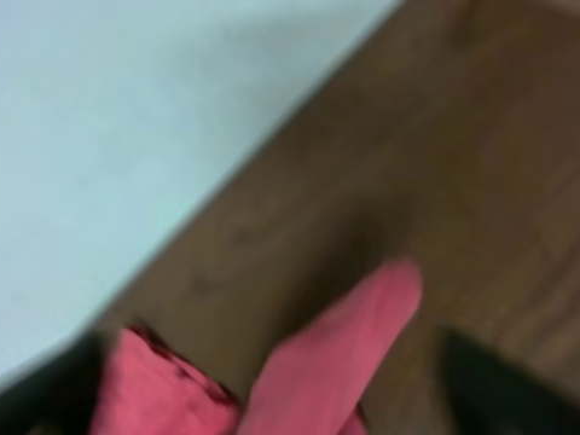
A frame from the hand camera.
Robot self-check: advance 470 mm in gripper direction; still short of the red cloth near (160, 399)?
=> No.
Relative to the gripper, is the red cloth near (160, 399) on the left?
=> Yes.
